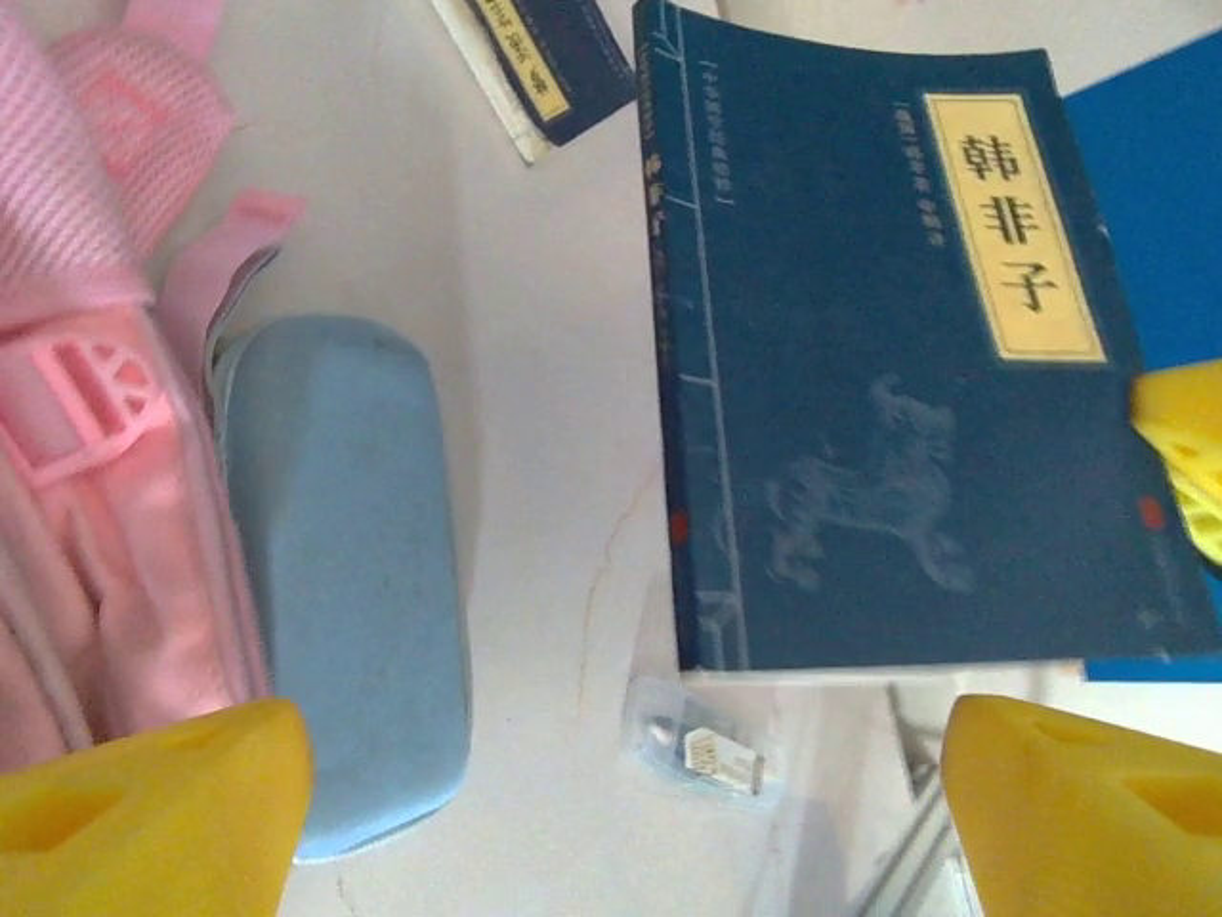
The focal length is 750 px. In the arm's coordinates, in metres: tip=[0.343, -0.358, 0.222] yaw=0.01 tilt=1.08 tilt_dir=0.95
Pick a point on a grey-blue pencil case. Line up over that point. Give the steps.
Grey-blue pencil case: pixel (346, 574)
Spot straight below the gripper: (133, 720)
Error right in the picture ≈ 0.041 m
Error up in the picture ≈ 0.044 m
Picture right, in the arm's axes = (cos(yaw), sin(yaw)) = (cos(0.01), sin(0.01)) = (1.000, 0.010)
Picture up, in the arm's axes = (-sin(yaw), cos(yaw)) = (-0.010, 1.000)
Move = error right * picture right + error up * picture up = 0.041 * (1.000, 0.010) + 0.044 * (-0.010, 1.000) = (0.041, 0.044) m
New position = tip + move = (0.343, -0.358) + (0.041, 0.044) = (0.384, -0.314) m
Distance to move = sqrt(0.041^2 + 0.044^2) = 0.060 m
Already lined up (within 0.02 m)? 0.060 >= 0.02, so no
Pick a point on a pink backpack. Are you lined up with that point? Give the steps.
Pink backpack: pixel (86, 402)
Spot straight below the gripper: (133, 720)
Error right in the picture ≈ -0.039 m
Error up in the picture ≈ 0.074 m
Picture right, in the arm's axes = (cos(yaw), sin(yaw)) = (cos(0.01), sin(0.01)) = (1.000, 0.010)
Picture up, in the arm's axes = (-sin(yaw), cos(yaw)) = (-0.010, 1.000)
Move = error right * picture right + error up * picture up = -0.039 * (1.000, 0.010) + 0.074 * (-0.010, 1.000) = (-0.040, 0.074) m
New position = tip + move = (0.343, -0.358) + (-0.040, 0.074) = (0.303, -0.284) m
Distance to move = sqrt((-0.040)^2 + 0.074^2) = 0.084 m
Lined up (within 0.02 m)? 0.084 >= 0.02, so no
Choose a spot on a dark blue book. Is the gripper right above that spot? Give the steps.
Dark blue book: pixel (879, 362)
Spot straight below the gripper: (133, 720)
Error right in the picture ≈ 0.091 m
Error up in the picture ≈ 0.082 m
Picture right, in the arm's axes = (cos(yaw), sin(yaw)) = (cos(0.01), sin(0.01)) = (1.000, 0.010)
Picture up, in the arm's axes = (-sin(yaw), cos(yaw)) = (-0.010, 1.000)
Move = error right * picture right + error up * picture up = 0.091 * (1.000, 0.010) + 0.082 * (-0.010, 1.000) = (0.090, 0.083) m
New position = tip + move = (0.343, -0.358) + (0.090, 0.083) = (0.433, -0.275) m
Distance to move = sqrt(0.090^2 + 0.083^2) = 0.122 m
Lined up (within 0.02 m)? 0.122 >= 0.02, so no
